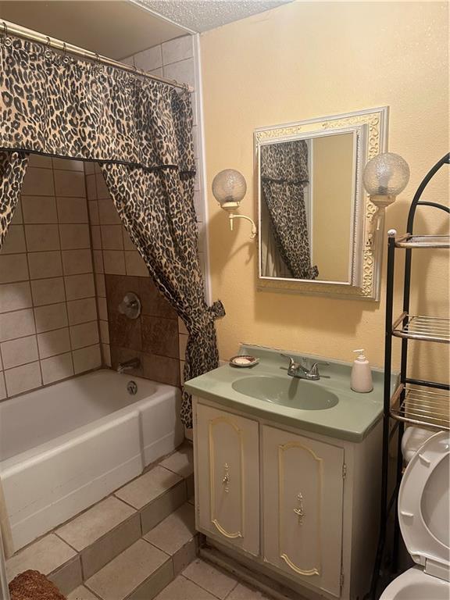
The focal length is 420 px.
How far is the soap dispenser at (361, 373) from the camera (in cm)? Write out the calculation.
Edges: (361, 349), (361, 393)
Real size ≈ 17.8 cm
Size in the image = 393 - 349 = 44 px
Depth = focal length × real size / size in the image = 420 × 17.8 / 44 = 169.9 cm
